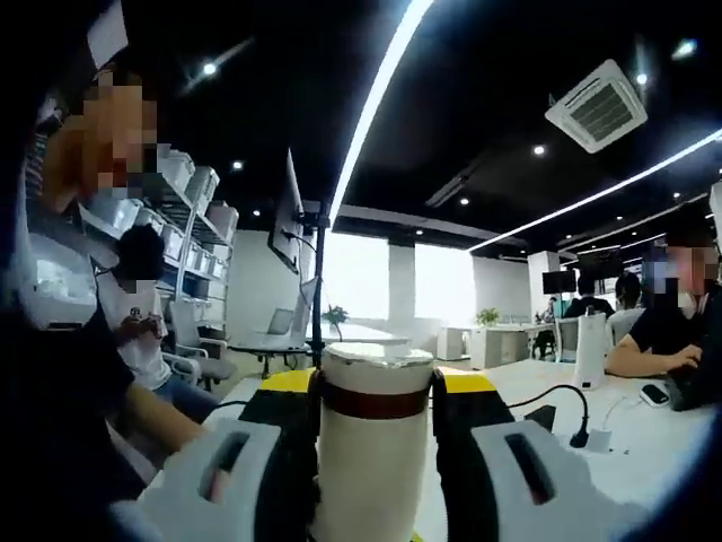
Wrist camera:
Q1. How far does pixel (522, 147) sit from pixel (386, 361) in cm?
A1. about 324 centimeters

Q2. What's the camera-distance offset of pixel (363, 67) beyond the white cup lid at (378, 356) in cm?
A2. about 149 centimeters

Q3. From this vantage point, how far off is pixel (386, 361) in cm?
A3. about 10 centimeters

